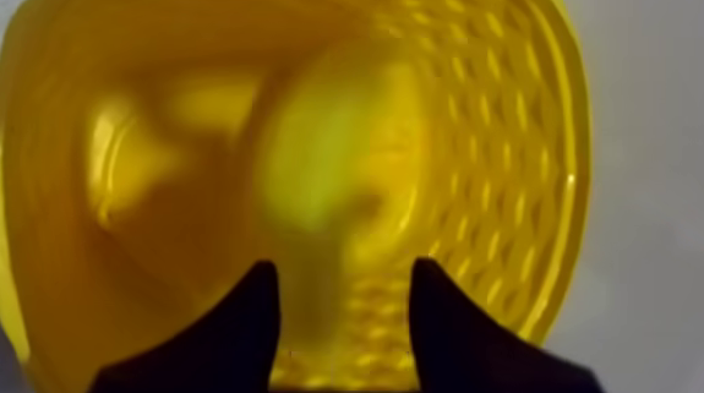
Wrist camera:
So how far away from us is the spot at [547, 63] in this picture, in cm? 18.6 centimetres.
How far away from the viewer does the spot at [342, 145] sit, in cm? 24.5 centimetres.
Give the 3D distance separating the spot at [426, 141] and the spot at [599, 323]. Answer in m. 0.206 metres.
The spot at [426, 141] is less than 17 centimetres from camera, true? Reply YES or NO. NO.
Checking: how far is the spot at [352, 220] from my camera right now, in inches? 10.2 inches.
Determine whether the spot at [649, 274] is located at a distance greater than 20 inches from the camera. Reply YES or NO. NO.
